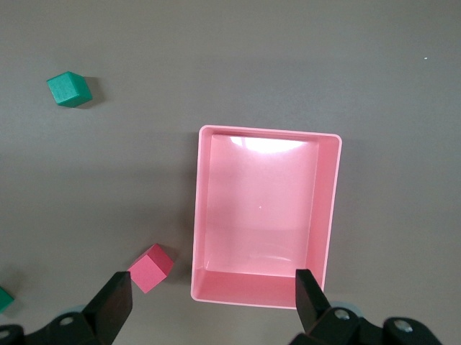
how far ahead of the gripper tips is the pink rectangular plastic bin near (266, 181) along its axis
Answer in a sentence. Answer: To be level with the pink rectangular plastic bin near (266, 181), the gripper must still advance 41.1 cm.
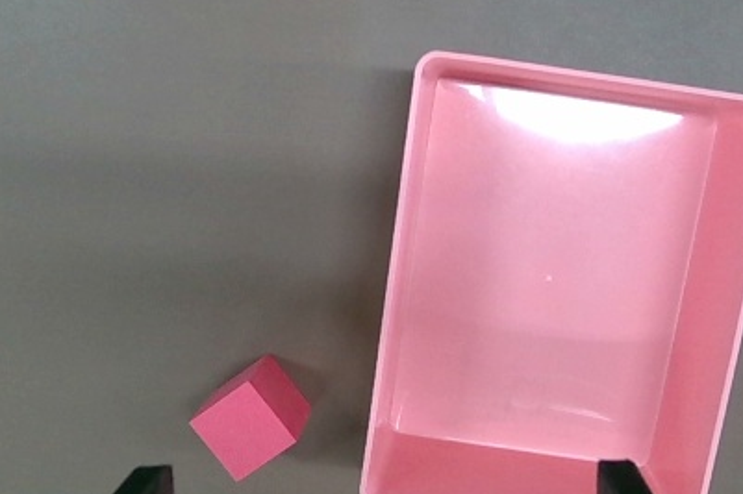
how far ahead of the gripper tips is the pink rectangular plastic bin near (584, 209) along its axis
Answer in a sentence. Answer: To be level with the pink rectangular plastic bin near (584, 209), the gripper must still advance 40.0 cm.
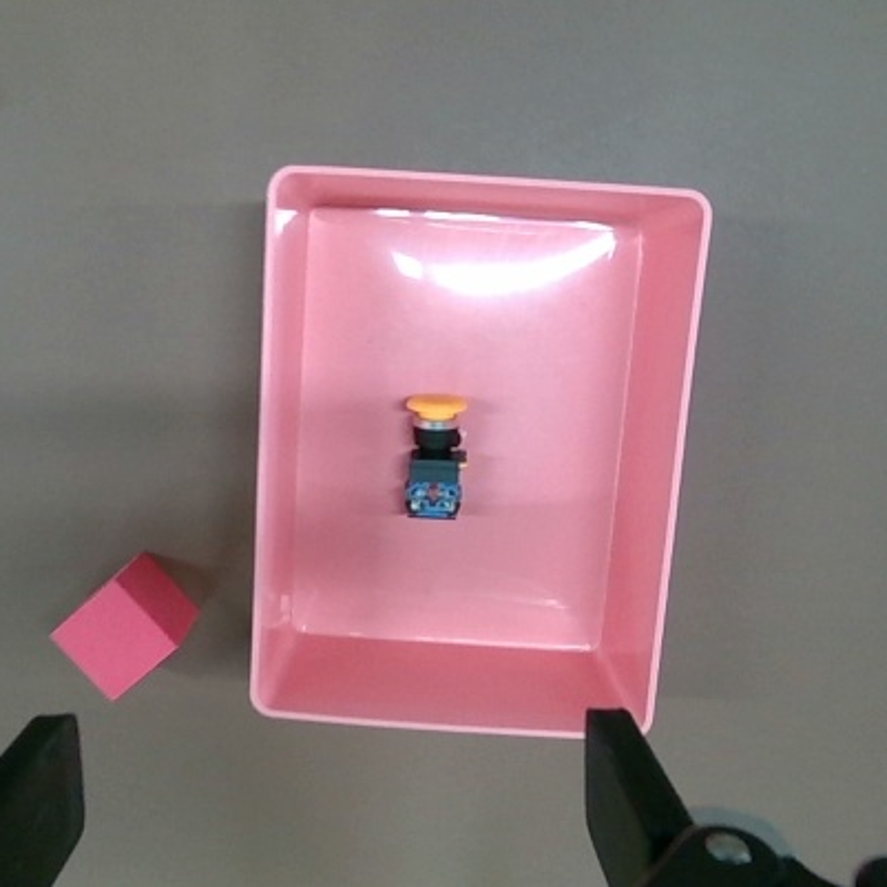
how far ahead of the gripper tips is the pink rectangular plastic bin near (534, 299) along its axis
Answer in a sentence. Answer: To be level with the pink rectangular plastic bin near (534, 299), the gripper must still advance 41.0 cm.
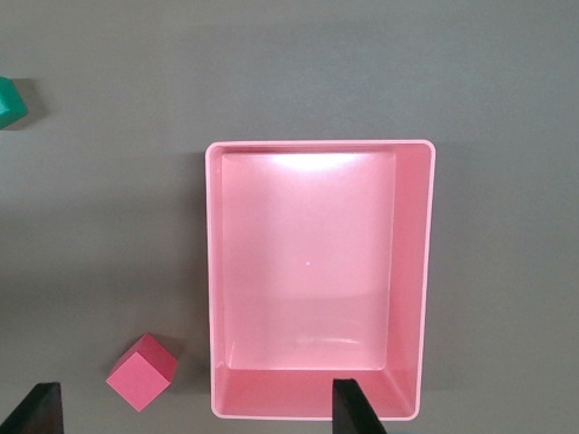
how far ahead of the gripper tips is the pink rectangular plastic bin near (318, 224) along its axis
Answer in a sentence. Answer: To be level with the pink rectangular plastic bin near (318, 224), the gripper must still advance 42.8 cm.
